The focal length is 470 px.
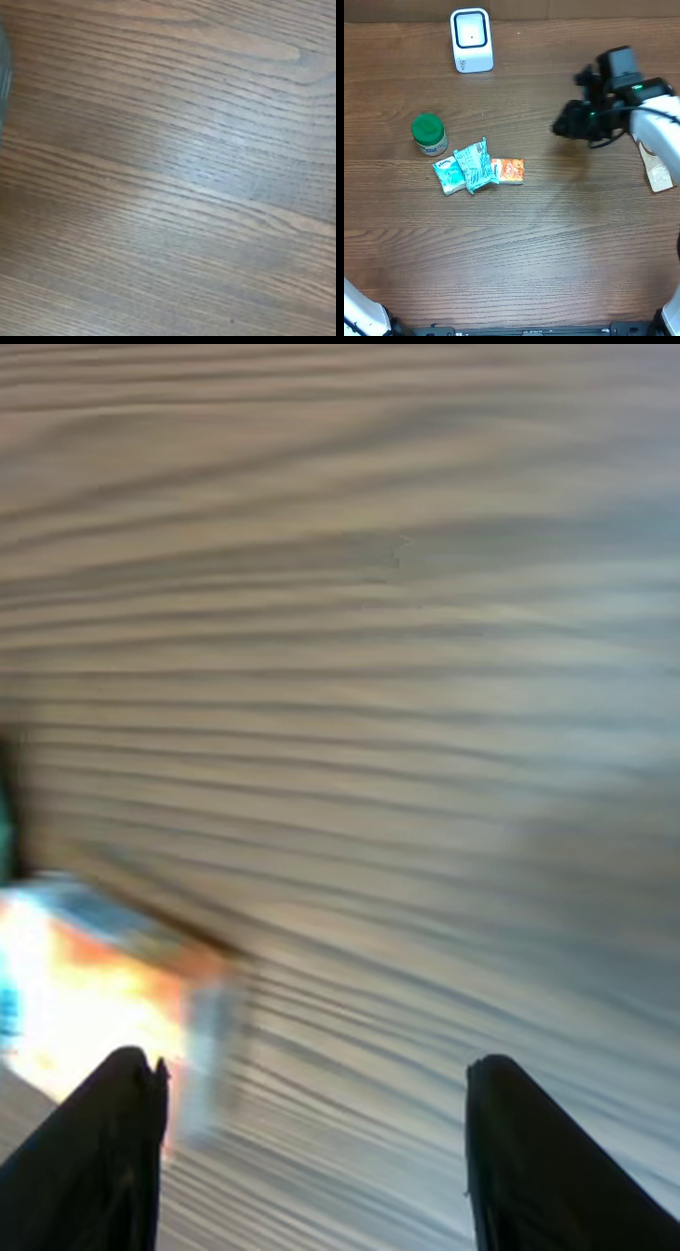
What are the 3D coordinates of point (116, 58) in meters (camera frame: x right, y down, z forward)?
(-0.041, -0.085, 0.363)

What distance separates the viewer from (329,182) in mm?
389

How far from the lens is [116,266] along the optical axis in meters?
0.376

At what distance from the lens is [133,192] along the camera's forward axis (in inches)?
14.66

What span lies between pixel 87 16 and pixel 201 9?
8.7 centimetres

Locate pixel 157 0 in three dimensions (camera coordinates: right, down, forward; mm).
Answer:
(-9, -128, 364)

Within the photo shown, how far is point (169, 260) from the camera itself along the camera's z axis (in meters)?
0.380

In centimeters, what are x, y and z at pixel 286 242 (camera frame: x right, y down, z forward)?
(9.4, 6.1, 38.9)

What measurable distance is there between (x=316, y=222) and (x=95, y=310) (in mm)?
192

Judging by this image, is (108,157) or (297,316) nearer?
(108,157)

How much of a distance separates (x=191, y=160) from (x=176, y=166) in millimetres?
12

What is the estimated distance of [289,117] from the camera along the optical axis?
38.1 cm

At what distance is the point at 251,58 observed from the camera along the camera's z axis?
37.5 centimetres

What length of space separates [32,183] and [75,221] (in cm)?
4.6

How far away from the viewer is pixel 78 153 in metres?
0.365

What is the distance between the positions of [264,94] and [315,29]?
0.204 feet

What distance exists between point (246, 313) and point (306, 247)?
0.073m

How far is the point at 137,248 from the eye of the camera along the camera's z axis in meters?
0.376

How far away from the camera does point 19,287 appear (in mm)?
369
